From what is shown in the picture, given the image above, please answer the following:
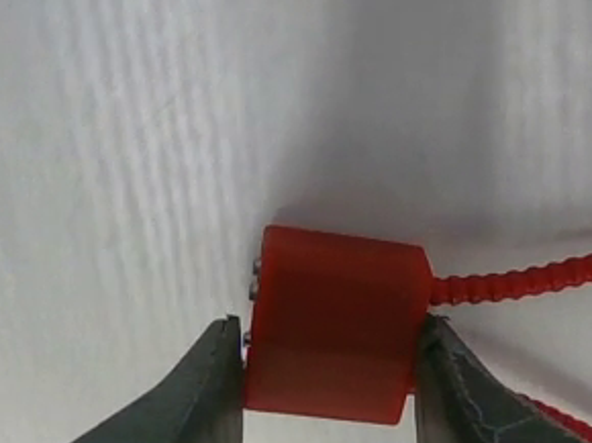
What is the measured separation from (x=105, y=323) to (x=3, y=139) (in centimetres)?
4.3

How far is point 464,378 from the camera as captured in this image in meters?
0.109

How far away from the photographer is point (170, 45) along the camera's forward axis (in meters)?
0.140

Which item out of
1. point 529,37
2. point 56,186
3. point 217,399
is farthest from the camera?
point 56,186

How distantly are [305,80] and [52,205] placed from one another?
0.056 m

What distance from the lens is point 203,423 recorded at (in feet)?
0.314

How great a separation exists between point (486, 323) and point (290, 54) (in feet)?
0.216

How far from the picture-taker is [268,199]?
5.94 inches

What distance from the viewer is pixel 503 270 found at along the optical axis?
152 mm

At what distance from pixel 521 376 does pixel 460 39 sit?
0.072 meters

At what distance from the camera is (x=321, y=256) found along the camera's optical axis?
0.144m

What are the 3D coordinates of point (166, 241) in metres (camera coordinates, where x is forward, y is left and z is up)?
(0.158, 0.025, -0.004)

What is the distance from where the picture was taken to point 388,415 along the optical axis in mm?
152

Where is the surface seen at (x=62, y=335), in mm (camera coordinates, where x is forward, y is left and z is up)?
(171, 49, -24)

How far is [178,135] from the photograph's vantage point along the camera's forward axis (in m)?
0.147

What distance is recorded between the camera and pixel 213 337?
13.2cm

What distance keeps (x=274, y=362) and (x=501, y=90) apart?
2.50 inches

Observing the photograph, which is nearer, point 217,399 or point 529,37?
point 217,399

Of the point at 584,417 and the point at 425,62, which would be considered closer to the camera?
the point at 425,62

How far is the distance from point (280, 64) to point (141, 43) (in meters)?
0.024

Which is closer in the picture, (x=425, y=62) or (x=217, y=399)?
(x=217, y=399)

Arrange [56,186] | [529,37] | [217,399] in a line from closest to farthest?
1. [217,399]
2. [529,37]
3. [56,186]

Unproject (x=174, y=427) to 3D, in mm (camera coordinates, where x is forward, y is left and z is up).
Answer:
(92, 14, -24)
